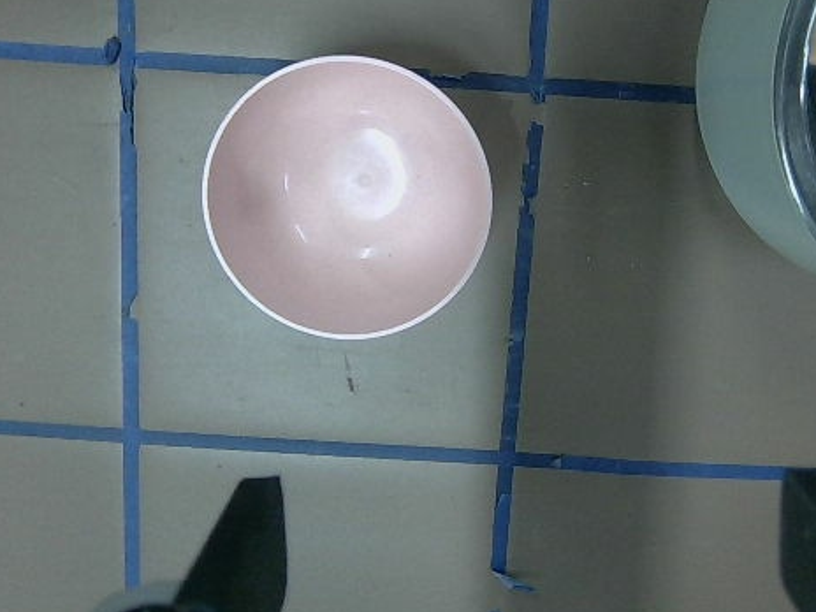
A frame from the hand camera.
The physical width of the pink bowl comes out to 15 cm.
